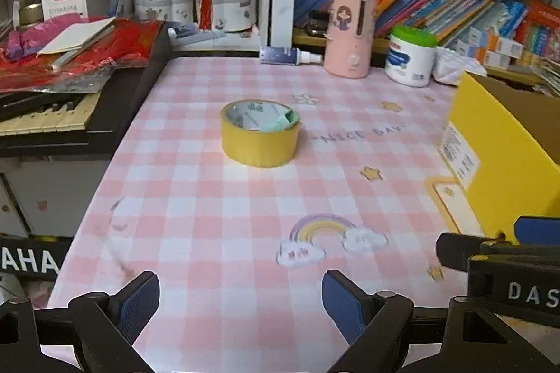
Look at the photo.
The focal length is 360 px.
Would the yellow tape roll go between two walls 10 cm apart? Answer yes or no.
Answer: Yes
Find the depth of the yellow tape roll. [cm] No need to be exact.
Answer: 36 cm
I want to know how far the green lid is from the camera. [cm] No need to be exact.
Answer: 54 cm
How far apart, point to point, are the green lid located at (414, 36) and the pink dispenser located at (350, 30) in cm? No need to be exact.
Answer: 13 cm
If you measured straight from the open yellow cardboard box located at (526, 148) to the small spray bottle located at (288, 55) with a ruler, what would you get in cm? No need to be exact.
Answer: 46 cm
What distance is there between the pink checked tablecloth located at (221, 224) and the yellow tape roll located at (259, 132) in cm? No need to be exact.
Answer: 11 cm
